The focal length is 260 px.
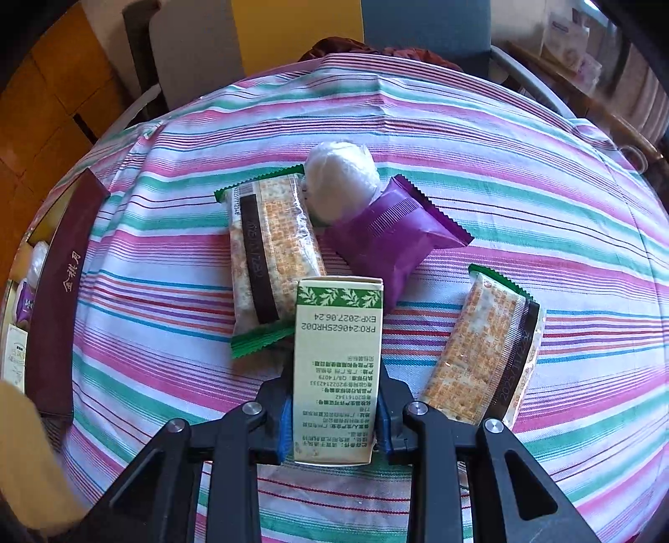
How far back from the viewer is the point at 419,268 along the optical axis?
13.8 centimetres

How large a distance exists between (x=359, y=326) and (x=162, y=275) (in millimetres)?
150

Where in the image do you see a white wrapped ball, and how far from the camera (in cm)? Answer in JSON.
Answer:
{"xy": [338, 180], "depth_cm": 13.1}

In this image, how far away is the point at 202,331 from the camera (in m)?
0.137

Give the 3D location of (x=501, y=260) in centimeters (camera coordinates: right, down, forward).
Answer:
(10.4, -2.0, 13.4)

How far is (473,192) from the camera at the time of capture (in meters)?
0.155

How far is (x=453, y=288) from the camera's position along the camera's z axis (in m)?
0.132

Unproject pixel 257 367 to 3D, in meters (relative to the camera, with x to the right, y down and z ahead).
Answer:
(-0.039, 0.039, 0.126)

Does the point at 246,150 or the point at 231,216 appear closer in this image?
the point at 231,216

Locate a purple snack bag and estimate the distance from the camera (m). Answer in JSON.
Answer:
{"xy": [394, 233], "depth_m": 0.115}

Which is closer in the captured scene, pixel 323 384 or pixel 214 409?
pixel 323 384

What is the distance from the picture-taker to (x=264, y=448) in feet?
0.213

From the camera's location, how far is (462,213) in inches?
5.89

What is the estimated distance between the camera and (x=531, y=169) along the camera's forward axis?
0.160 meters

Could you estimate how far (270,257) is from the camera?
0.125 meters

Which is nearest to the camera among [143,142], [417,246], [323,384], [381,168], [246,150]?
[323,384]

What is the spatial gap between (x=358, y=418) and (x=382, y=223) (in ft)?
0.281

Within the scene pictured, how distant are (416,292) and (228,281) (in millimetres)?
109

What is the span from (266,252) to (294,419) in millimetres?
80
